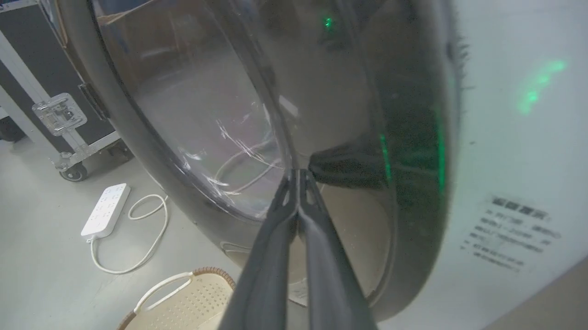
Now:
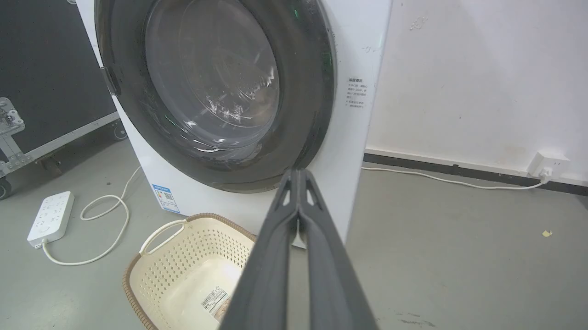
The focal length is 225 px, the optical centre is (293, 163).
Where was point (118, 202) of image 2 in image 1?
[161, 205]
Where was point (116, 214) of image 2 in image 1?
[157, 217]
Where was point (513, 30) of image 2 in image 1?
out of view
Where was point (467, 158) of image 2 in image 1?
out of view
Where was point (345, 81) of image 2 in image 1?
[477, 201]
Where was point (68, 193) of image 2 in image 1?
[124, 186]
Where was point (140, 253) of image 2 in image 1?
[135, 311]
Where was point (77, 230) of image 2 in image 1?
[122, 229]
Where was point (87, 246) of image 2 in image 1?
[125, 252]
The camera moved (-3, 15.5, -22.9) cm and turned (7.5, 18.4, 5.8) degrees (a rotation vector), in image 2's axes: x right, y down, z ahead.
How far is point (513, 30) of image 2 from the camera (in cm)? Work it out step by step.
In image 1: out of view, so can't triangulate
Estimated depth ≈ 63.3 cm
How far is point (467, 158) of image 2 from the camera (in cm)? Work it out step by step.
In image 1: out of view, so can't triangulate
Estimated depth ≈ 87.2 cm
